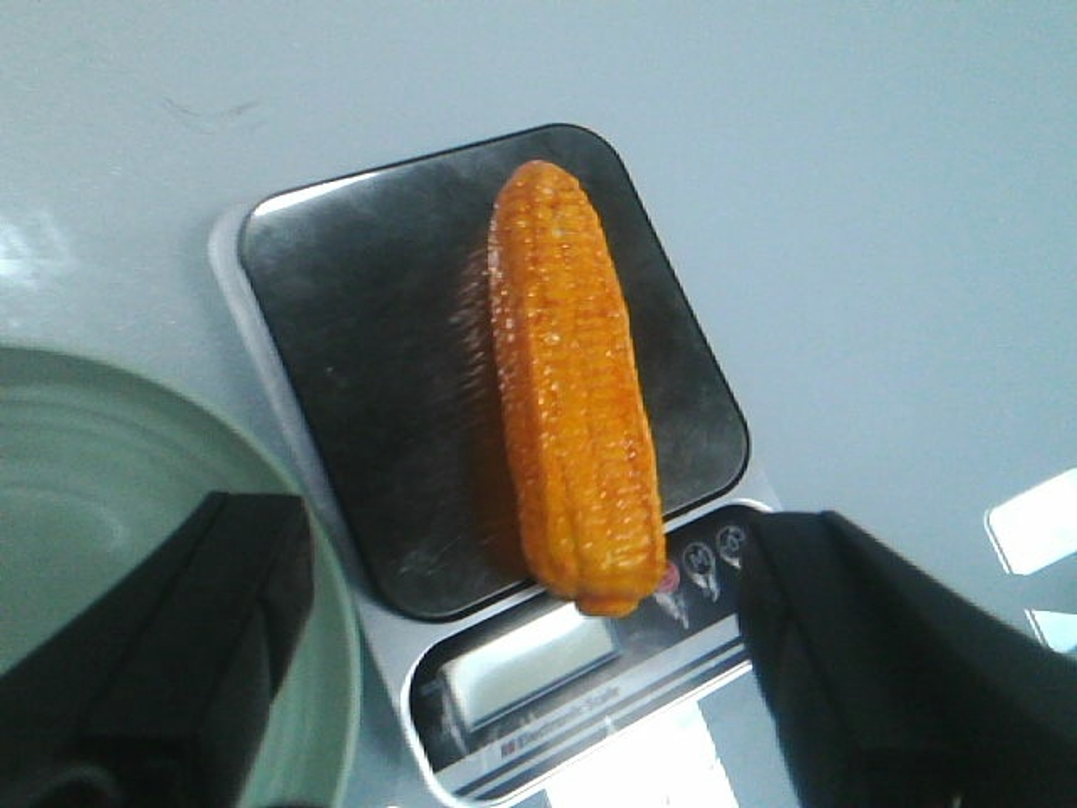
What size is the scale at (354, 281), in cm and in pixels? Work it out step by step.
Real size ≈ 19.2 cm
Edge pixels: (405, 162), (633, 722)
Size in pixels = √((633 − 405)² + (722 − 162)²) = 605 px
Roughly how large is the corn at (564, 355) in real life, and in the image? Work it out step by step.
Real size ≈ 13.4 cm
Edge pixels: (533, 161), (606, 615)
Size in pixels = √((606 − 533)² + (615 − 161)²) = 460 px
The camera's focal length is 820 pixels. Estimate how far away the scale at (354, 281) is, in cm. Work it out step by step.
Distance = focal length × real size / size in pixels = 820 × 19.2 / 605 = 26.0 cm
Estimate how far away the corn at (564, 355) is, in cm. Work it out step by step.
Distance = focal length × real size / size in pixels = 820 × 13.4 / 460 = 23.9 cm
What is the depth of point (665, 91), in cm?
36.1
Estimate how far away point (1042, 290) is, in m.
0.390
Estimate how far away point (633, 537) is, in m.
0.217
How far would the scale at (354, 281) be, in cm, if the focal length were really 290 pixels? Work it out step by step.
Distance = focal length × real size / size in pixels = 290 × 19.2 / 605 = 9.2 cm
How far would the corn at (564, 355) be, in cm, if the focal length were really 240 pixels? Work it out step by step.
Distance = focal length × real size / size in pixels = 240 × 13.4 / 460 = 7.0 cm
